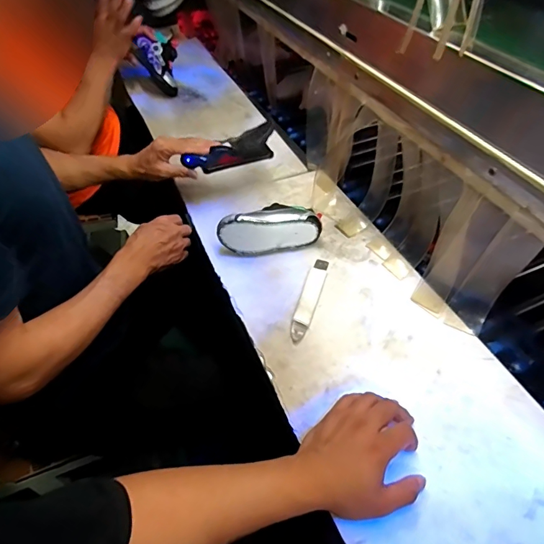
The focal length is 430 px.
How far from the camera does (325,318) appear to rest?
63.7cm

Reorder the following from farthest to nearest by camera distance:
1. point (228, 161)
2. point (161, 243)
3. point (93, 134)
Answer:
point (93, 134) > point (228, 161) > point (161, 243)

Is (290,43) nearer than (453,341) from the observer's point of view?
No

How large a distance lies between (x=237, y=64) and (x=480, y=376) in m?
1.164

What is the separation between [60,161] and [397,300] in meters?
0.644

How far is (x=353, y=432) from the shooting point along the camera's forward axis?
46.3 centimetres

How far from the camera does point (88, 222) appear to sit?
4.008ft

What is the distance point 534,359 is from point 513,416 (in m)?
0.147

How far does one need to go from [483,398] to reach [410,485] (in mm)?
161

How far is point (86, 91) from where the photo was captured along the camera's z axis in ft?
3.225

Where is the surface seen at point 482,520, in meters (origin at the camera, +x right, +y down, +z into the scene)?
(0.222, 0.261, 0.451)

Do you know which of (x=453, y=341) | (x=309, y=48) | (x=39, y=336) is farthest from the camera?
(x=309, y=48)

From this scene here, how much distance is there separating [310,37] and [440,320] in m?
0.549

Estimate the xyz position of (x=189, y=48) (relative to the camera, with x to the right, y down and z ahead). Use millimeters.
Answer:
(-278, -749, 1433)

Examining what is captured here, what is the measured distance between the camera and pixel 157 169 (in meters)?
0.786

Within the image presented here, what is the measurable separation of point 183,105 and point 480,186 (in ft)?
2.863

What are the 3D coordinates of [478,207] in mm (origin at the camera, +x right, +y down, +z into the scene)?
(257, -80, 534)

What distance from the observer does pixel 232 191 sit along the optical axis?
34.19 inches

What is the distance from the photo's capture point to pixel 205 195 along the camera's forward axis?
873 mm

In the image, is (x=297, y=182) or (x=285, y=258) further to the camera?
(x=297, y=182)

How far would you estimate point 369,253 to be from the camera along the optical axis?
73.3 cm

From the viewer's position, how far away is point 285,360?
0.595 metres

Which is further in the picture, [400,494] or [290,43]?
[290,43]
